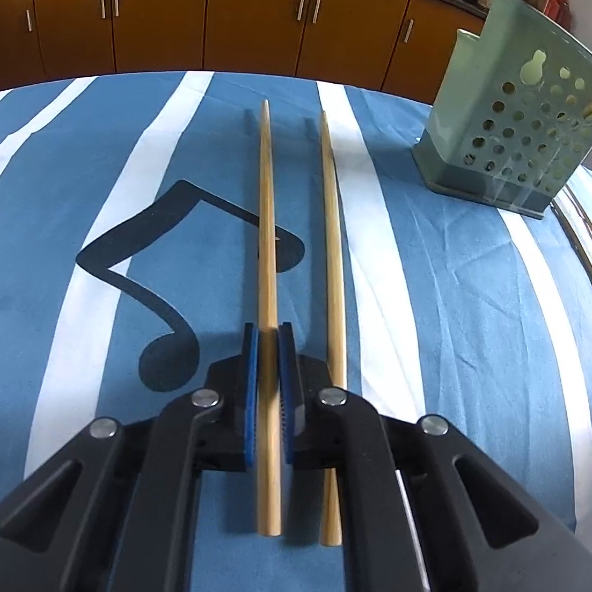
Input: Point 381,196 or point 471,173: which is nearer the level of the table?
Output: Point 381,196
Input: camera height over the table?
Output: About 12.3 centimeters
